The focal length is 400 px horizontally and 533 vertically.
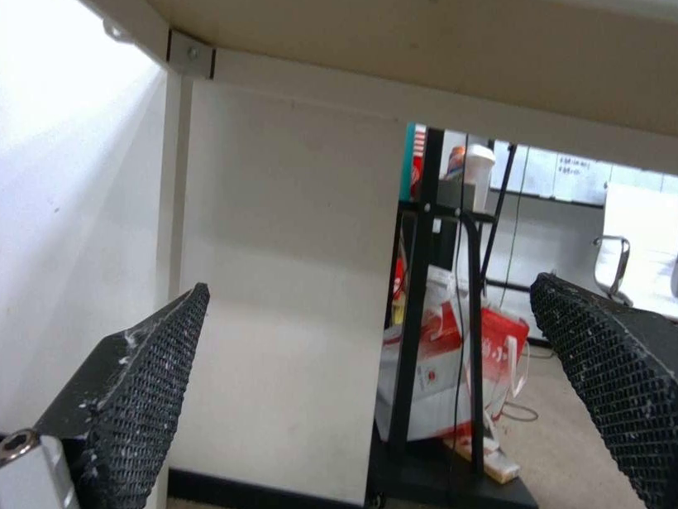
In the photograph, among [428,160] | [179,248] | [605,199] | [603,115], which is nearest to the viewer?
[603,115]

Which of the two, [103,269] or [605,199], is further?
[605,199]

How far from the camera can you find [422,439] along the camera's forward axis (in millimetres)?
1037

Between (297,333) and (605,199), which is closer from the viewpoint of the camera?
(297,333)

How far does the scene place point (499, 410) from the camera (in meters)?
1.138

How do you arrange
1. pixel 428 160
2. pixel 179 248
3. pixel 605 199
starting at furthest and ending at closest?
1. pixel 605 199
2. pixel 428 160
3. pixel 179 248

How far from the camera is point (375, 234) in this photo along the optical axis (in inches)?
31.47

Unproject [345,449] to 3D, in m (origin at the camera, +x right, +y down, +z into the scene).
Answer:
(0.012, 0.304, 0.827)

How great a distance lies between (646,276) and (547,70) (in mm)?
2397

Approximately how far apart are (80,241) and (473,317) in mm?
857

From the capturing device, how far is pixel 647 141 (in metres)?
0.687

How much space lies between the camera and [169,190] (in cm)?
72.0

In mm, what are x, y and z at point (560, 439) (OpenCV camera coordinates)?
(798, 503, 1438)

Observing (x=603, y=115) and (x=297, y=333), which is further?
(x=297, y=333)

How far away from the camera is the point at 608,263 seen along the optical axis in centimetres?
219.7

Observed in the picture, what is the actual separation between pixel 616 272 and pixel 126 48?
2385 millimetres

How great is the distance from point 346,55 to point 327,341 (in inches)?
16.36

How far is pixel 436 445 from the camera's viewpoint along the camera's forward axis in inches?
40.08

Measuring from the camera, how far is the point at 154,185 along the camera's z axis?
2.610 ft

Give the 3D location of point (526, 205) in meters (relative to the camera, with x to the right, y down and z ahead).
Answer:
(1.258, -0.244, 2.695)

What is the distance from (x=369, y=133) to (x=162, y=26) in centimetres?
38.3

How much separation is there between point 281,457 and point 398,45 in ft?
2.084

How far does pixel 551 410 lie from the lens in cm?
167.2
